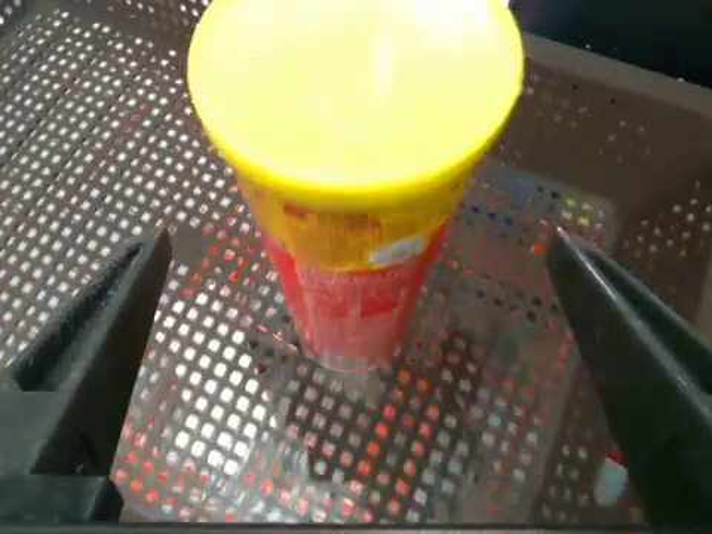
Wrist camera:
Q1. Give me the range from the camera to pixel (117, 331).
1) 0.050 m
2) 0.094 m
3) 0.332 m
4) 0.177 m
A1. 2) 0.094 m

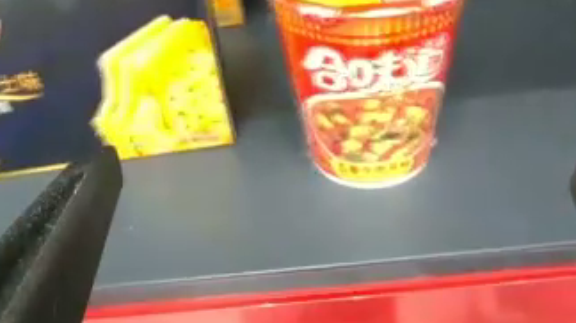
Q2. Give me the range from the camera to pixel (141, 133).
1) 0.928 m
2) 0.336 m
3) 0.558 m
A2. 2) 0.336 m

